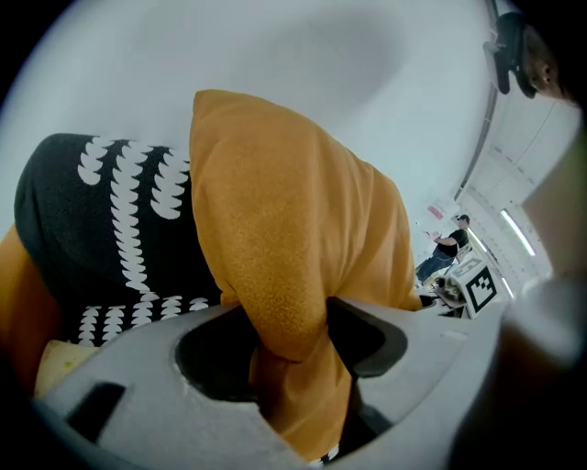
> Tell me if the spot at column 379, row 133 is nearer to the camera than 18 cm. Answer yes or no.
no
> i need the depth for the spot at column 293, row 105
19.9 cm
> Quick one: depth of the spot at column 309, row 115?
22.4 cm
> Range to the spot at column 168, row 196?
16.4 cm
